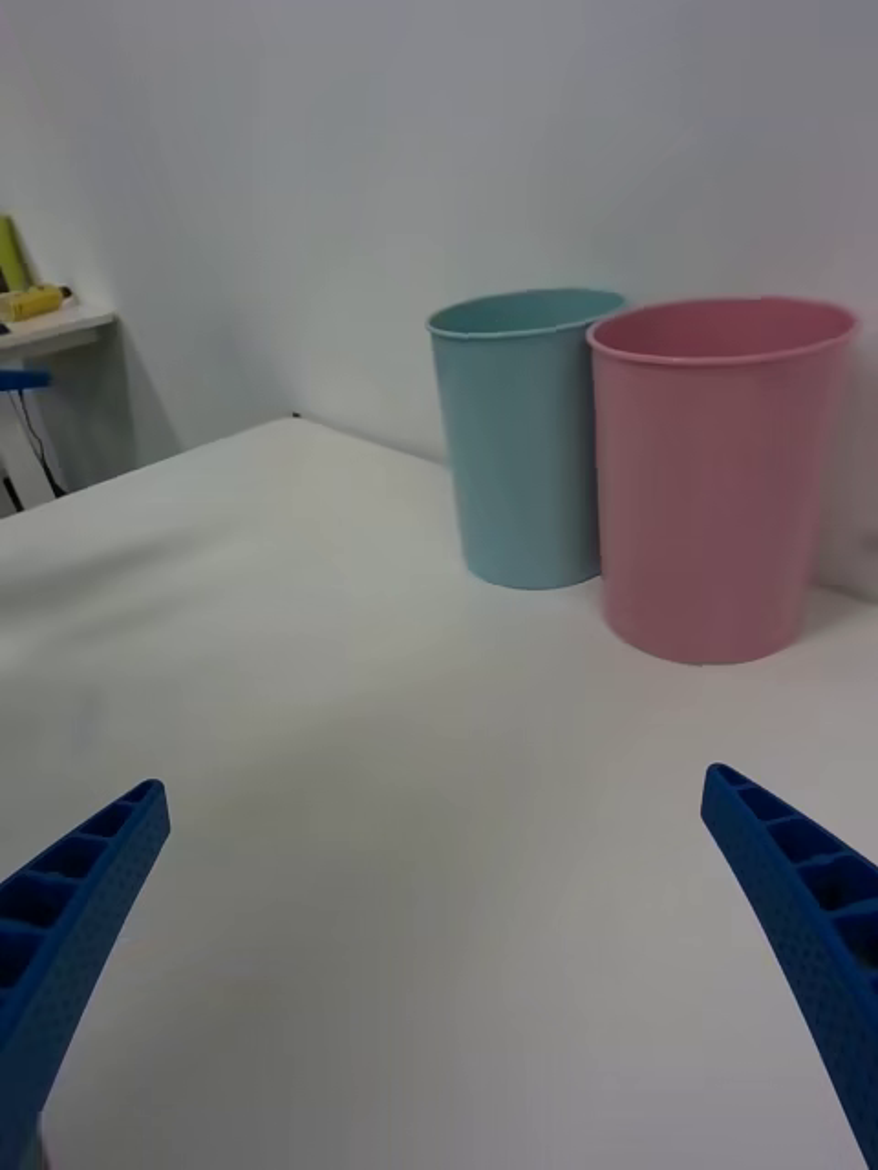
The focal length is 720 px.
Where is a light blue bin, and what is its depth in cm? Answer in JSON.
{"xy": [529, 439], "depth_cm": 55.6}
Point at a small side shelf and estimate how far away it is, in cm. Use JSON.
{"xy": [42, 324], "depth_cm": 163.3}
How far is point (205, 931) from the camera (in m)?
0.388
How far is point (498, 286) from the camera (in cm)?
71.6
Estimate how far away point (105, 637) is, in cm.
66.1
